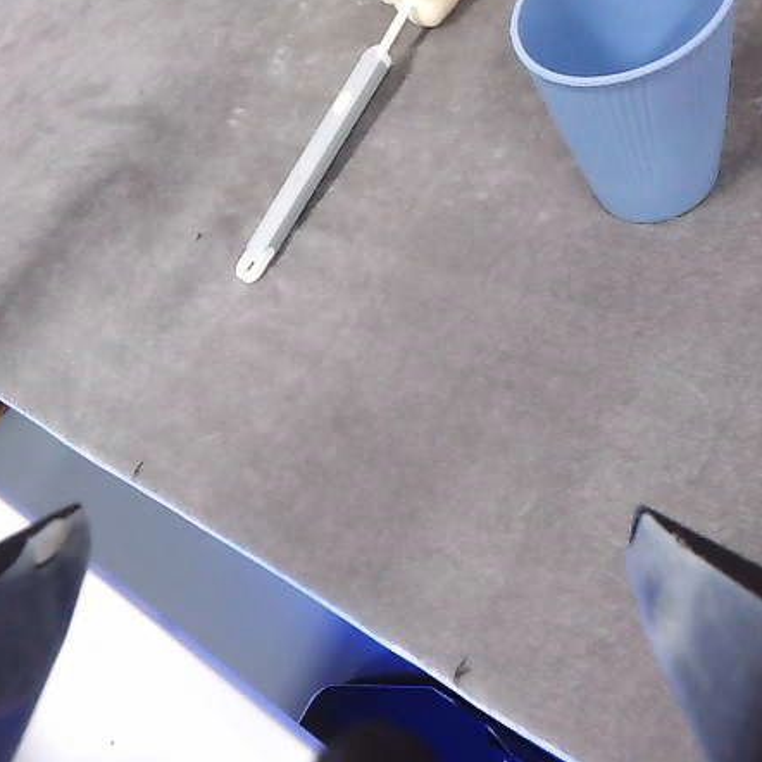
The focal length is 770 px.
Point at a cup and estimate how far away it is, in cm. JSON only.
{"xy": [623, 45], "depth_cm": 33.9}
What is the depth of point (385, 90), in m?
0.48
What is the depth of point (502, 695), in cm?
30.6
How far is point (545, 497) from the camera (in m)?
0.33
